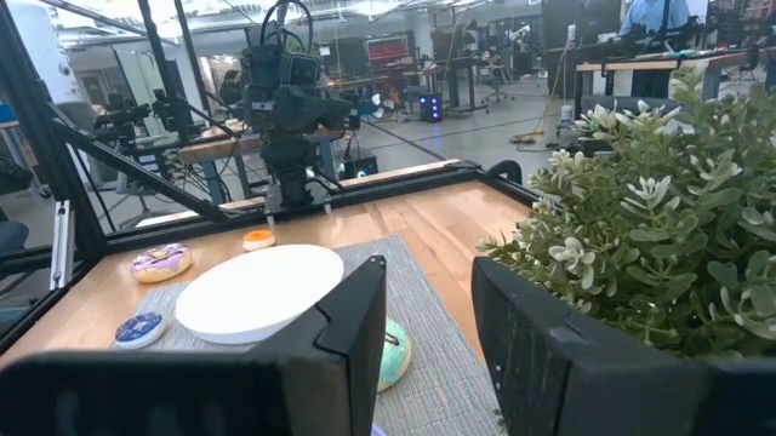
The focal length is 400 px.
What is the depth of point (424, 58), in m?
4.272
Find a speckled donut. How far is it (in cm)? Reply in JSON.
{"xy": [160, 262], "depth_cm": 56.8}
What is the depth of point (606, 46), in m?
3.367
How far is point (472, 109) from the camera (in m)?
4.463
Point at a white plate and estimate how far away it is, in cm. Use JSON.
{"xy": [257, 291], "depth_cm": 49.6}
